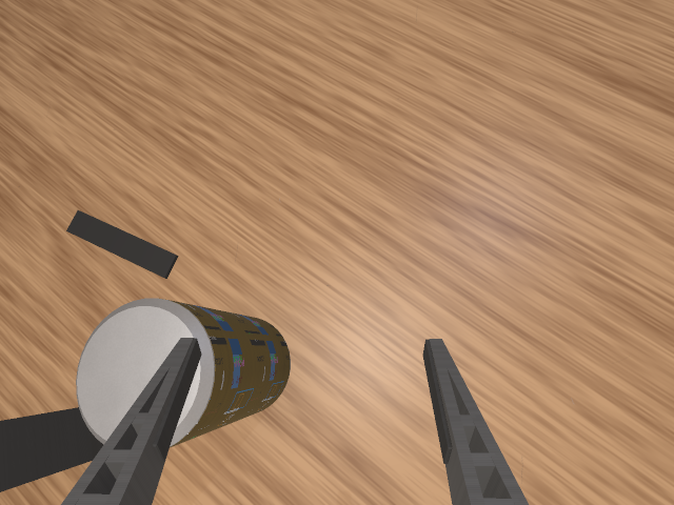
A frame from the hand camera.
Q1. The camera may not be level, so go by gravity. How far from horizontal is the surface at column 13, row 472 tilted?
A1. 90°

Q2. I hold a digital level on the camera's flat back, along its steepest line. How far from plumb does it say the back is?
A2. 73°

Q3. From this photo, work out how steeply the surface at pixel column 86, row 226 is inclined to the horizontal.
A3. 0°

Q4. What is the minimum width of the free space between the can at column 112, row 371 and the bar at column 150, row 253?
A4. 6.0 centimeters

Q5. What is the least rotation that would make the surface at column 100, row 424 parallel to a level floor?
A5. 0°

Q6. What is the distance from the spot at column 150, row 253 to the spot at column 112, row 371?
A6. 16.1 centimeters

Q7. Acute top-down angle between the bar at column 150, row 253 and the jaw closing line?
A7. 24°

